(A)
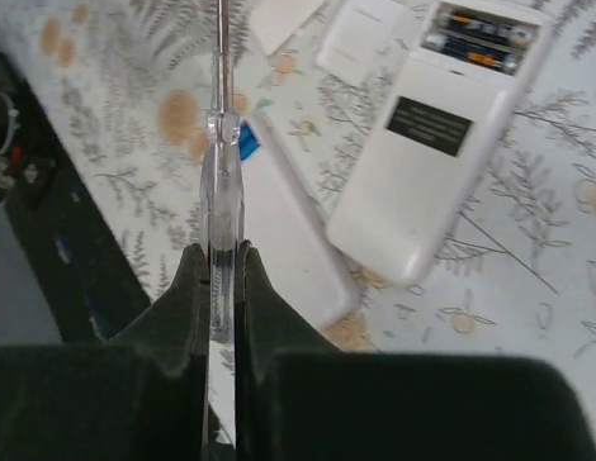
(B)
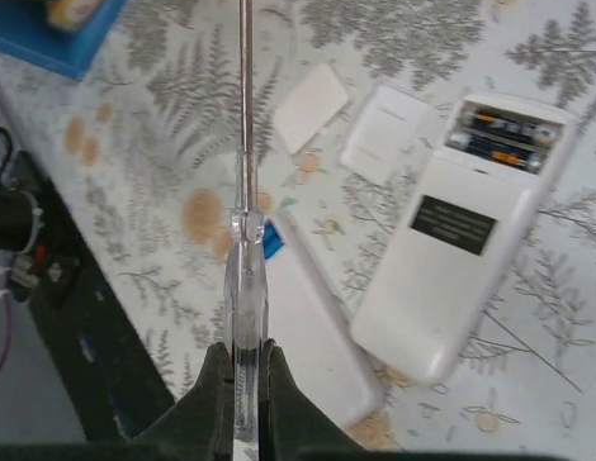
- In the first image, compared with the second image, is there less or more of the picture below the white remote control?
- more
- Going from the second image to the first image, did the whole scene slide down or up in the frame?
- up
